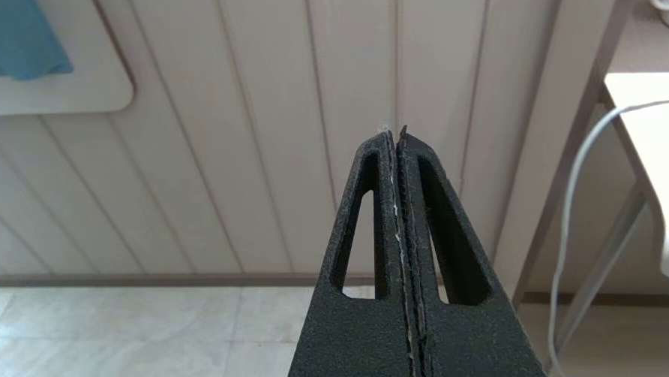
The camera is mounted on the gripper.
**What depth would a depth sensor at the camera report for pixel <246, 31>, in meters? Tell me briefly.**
Roughly 0.675 m.

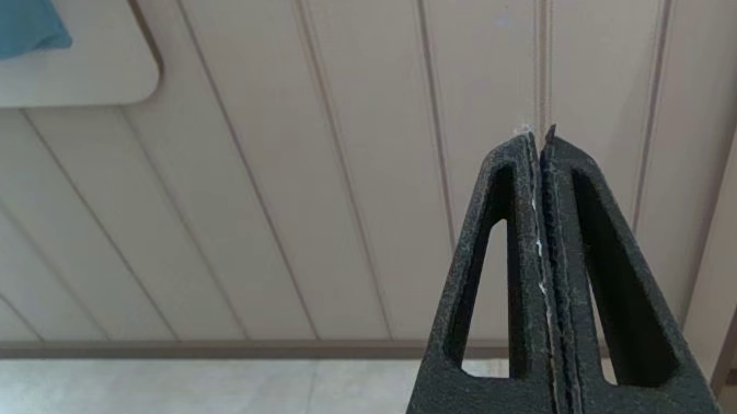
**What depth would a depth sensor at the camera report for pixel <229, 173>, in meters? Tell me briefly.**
Roughly 0.894 m.

